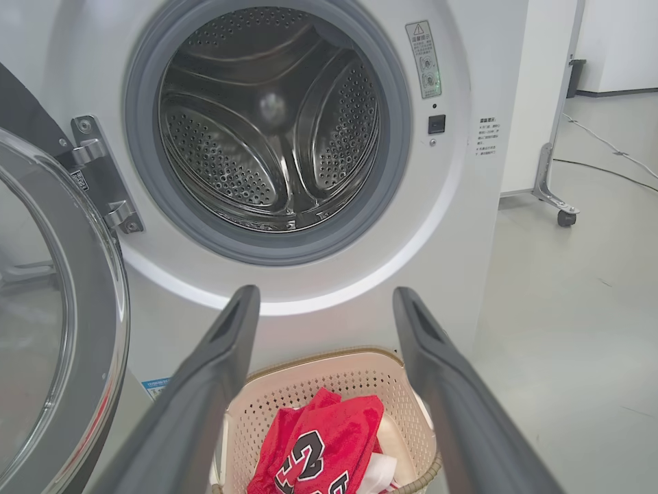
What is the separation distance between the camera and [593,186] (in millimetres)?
1480

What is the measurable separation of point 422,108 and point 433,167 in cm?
7.8

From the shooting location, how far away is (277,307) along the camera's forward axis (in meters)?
0.51

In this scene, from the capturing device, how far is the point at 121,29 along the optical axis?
339 millimetres

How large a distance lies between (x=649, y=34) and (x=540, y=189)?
9.572ft

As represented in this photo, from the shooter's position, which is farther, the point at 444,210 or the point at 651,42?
the point at 651,42

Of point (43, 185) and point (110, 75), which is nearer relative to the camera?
point (43, 185)

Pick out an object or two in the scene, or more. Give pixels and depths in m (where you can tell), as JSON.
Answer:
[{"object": "basket", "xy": [339, 363], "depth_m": 0.544}, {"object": "washing machine", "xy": [452, 219], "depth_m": 0.479}, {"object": "red clothes", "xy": [321, 446], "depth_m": 0.402}, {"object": "drum", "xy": [270, 123]}]

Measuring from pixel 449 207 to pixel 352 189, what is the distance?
137 mm

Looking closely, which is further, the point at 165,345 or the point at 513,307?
the point at 513,307

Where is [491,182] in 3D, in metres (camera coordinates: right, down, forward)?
(0.222, -0.088, 0.457)

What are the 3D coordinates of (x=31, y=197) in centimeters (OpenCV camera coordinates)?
(-22.9, -3.8, 25.4)

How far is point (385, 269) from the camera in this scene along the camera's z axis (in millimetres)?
506

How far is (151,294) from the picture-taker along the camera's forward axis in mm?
481

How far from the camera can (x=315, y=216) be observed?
1.553ft

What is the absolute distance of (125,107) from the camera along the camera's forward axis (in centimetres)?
37.5

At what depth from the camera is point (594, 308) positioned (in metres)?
0.81

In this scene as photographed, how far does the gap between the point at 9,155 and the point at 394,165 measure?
0.38 metres
